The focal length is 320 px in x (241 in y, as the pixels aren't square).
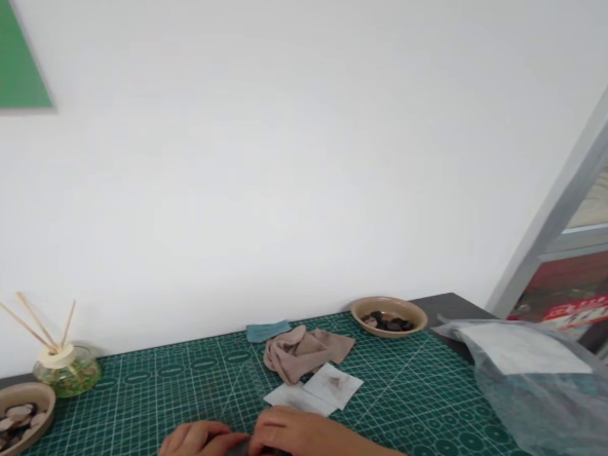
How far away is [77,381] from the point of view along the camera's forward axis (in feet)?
1.134

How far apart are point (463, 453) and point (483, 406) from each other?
3.42 inches

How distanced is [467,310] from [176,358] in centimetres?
51.4

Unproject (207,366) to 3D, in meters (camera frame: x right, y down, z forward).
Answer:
(-0.141, 0.269, 0.419)

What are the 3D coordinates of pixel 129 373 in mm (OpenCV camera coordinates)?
(-250, 278, 392)

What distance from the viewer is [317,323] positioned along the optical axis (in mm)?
533

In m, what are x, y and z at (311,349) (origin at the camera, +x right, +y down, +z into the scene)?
(0.011, 0.234, 0.441)

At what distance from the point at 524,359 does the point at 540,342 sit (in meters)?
0.067

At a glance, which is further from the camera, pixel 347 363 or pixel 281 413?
pixel 347 363

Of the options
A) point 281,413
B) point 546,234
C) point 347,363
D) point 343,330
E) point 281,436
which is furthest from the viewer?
point 546,234

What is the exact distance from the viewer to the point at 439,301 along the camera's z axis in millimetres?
625

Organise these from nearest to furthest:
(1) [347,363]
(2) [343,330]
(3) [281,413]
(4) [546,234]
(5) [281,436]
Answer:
(5) [281,436] → (3) [281,413] → (1) [347,363] → (2) [343,330] → (4) [546,234]

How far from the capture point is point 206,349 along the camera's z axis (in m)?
0.453

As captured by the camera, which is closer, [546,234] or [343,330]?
[343,330]

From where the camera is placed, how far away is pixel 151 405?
1.129 feet

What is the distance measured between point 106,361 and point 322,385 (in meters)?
0.325

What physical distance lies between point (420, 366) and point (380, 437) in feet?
0.497

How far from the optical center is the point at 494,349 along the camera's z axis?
44.5cm

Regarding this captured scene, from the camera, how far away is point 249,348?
463 mm

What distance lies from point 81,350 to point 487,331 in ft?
1.932

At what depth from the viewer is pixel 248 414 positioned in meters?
0.345

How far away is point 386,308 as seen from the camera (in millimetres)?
550

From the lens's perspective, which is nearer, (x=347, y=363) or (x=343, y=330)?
(x=347, y=363)
